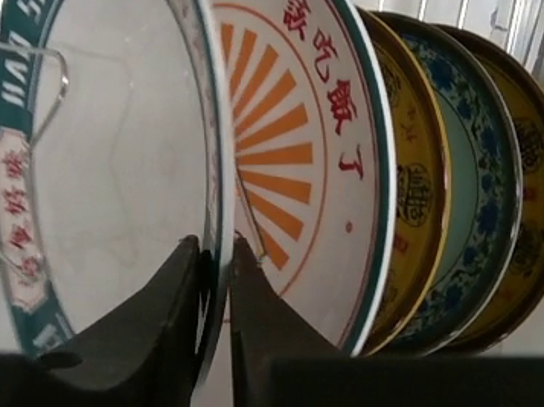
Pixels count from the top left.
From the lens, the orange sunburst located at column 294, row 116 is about 18.3cm away.
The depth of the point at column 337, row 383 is 3.3cm.
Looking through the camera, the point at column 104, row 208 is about 20.3cm away.
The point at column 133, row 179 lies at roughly 19.2cm from the camera.
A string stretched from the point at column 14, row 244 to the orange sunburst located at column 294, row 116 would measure 13.0cm.
